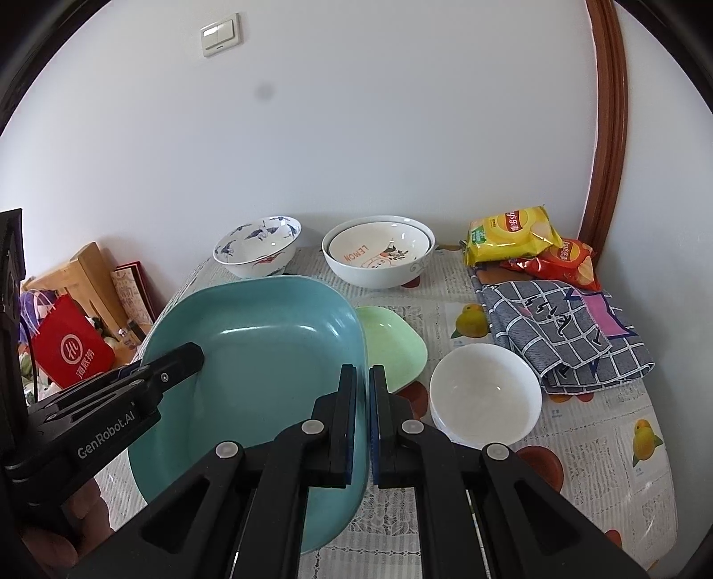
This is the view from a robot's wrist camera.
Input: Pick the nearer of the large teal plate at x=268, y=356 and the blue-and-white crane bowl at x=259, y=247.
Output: The large teal plate.
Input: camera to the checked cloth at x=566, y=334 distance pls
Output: 12.4 inches.
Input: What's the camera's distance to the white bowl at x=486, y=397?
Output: 11.3 inches.
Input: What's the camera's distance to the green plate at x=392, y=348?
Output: 14.6 inches.
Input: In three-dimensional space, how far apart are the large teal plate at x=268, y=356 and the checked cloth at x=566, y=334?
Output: 15.2 inches.
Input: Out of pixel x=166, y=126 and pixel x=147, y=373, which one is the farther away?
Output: Pixel x=166, y=126.
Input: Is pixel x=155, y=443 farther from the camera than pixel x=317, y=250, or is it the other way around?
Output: Pixel x=317, y=250.
